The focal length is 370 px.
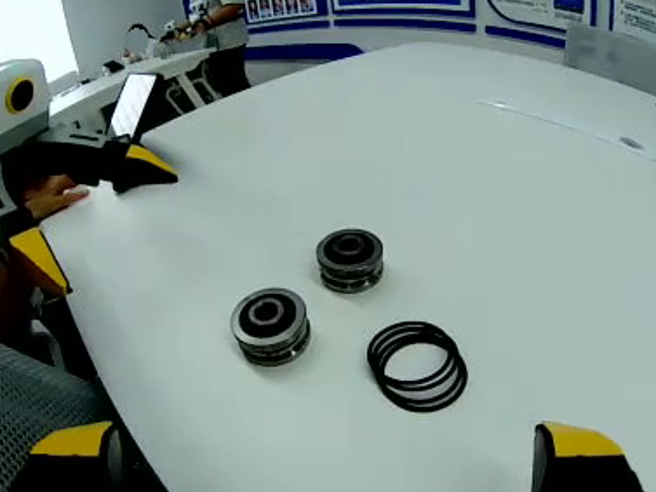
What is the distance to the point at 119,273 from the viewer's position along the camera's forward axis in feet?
0.876

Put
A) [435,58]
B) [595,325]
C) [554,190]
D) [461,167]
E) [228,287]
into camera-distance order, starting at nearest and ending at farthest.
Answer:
[595,325] < [228,287] < [554,190] < [461,167] < [435,58]

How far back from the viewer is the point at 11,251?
0.160 meters

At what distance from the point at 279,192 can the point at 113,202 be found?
20.8 centimetres

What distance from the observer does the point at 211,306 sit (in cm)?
22.8

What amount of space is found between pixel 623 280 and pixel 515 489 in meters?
0.172

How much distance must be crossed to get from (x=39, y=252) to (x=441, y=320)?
0.233 meters

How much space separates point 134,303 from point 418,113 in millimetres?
417

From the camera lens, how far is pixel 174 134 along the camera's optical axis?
535 mm

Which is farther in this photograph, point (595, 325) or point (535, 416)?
point (595, 325)

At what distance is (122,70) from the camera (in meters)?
2.349

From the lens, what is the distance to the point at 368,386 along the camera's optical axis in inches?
6.77

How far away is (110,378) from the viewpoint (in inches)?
7.33

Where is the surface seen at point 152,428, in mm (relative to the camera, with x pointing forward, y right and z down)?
(159, -92, 94)

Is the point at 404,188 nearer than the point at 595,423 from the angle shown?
No

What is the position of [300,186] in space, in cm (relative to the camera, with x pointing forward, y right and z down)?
(33.8, -2.6, -5.5)

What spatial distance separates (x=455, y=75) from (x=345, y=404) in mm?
694

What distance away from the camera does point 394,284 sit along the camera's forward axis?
8.90 inches

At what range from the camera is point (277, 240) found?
0.275 m

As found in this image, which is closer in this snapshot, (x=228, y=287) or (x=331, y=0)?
(x=228, y=287)

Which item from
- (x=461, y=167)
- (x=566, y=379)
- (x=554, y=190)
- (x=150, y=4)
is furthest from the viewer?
(x=150, y=4)

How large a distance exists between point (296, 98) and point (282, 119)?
10.9cm

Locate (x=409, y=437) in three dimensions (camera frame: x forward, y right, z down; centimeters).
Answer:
(14.8, 3.7, 8.6)
